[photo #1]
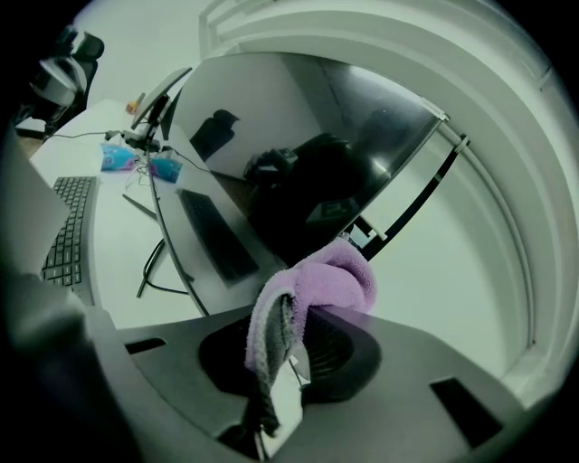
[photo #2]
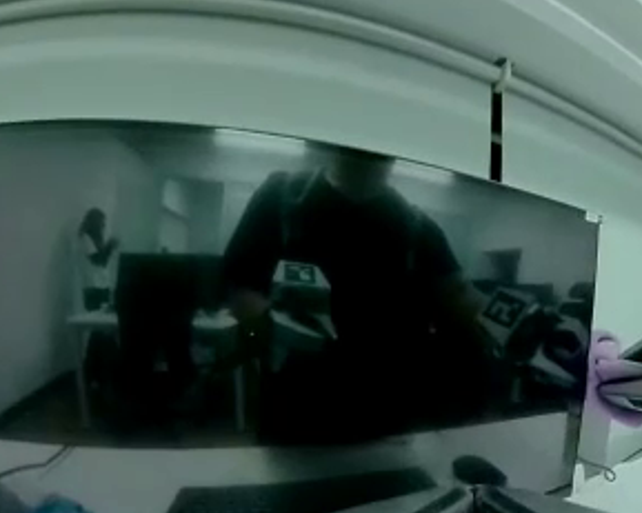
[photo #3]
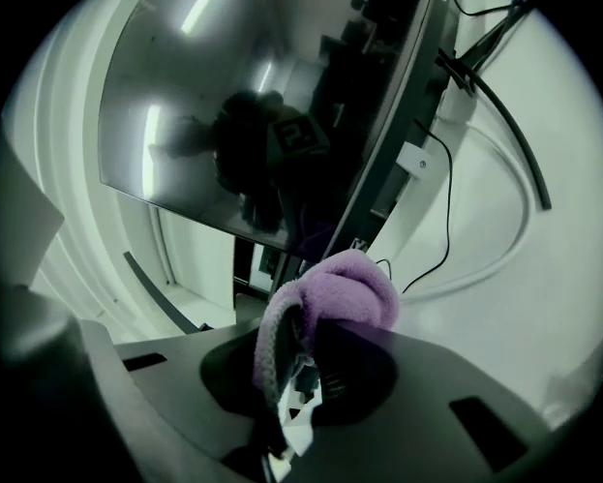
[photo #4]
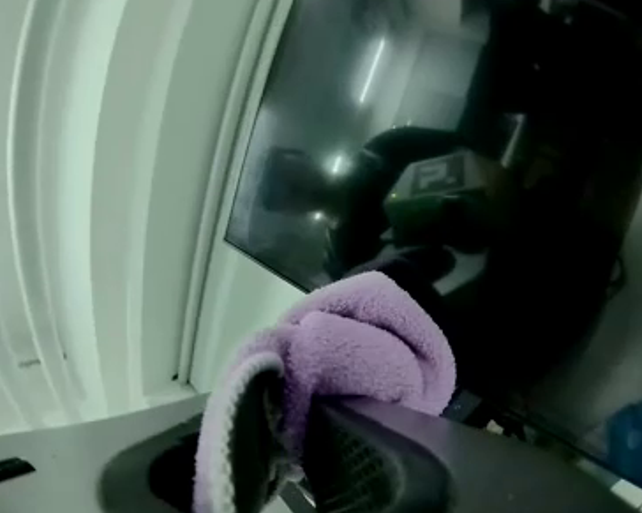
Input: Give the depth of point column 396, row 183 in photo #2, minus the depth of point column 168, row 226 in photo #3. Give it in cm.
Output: -41.6 centimeters
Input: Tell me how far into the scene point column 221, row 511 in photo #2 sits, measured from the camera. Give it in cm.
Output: 24.8 centimeters
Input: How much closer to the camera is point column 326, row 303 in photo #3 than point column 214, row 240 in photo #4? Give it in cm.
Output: 75.3 centimeters
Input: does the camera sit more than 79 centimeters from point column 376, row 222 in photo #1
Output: No
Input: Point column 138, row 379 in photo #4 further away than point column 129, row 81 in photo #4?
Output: Yes
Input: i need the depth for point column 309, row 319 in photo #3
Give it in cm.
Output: 9.5 centimeters
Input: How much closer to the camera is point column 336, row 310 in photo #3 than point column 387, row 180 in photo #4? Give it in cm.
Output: 3.2 centimeters
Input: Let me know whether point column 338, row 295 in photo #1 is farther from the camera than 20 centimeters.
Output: No
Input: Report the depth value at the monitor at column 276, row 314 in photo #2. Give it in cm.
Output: 27.5 centimeters
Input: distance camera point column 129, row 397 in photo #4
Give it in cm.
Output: 112.9 centimeters
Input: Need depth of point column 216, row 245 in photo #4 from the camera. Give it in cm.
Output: 84.9 centimeters
